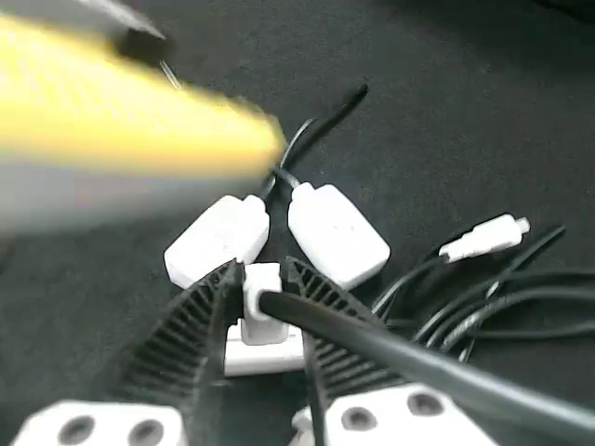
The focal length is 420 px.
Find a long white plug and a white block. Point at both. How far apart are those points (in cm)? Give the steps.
Long white plug: at (338, 231), depth ≈ 19.9 cm
White block: at (219, 240), depth ≈ 19.5 cm
Difference across the image ≈ 5.6 cm
Depth difference = 19.9 − 19.5 = 0.4 cm
Total distance = √(difference across the image² + depth difference²) = √(5.6² + 0.4²) = 5.6 cm
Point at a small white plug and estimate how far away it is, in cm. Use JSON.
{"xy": [261, 289], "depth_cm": 12.0}
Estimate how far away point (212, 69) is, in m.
0.294
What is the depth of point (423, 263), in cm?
20.8
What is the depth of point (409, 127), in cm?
26.9
